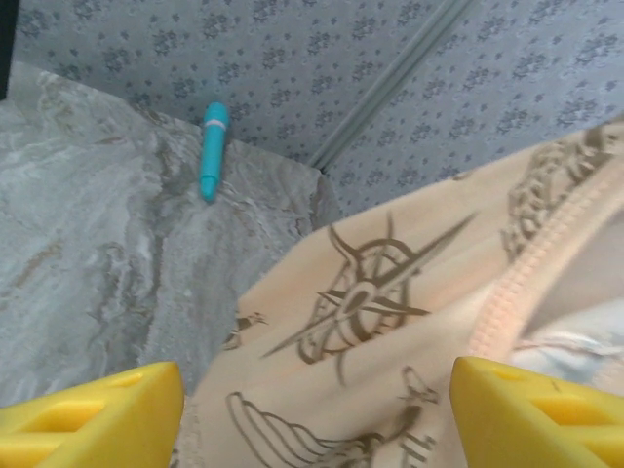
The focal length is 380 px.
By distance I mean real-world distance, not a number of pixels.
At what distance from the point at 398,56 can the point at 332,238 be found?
665mm

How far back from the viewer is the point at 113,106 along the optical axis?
603 mm

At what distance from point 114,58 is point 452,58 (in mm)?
593

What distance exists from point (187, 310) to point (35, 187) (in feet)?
0.752

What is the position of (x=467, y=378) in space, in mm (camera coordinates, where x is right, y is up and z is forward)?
(35, -32, 85)

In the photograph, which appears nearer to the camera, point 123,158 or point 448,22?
point 123,158

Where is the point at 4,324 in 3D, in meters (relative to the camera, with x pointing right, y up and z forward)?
(-0.285, -0.083, 0.347)

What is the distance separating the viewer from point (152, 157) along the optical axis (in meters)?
0.588

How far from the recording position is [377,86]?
0.791m

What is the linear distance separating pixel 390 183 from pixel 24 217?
1.928 ft

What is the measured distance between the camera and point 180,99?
2.356 ft

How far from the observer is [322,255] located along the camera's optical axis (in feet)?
0.709

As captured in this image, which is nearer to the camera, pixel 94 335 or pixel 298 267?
pixel 298 267

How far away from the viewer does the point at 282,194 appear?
2.416ft

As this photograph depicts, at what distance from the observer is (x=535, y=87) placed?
0.565 m

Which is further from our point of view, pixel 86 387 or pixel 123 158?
pixel 123 158

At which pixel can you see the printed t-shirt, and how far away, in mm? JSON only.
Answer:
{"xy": [370, 312], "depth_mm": 168}

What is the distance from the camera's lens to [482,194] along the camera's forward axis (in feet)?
0.511
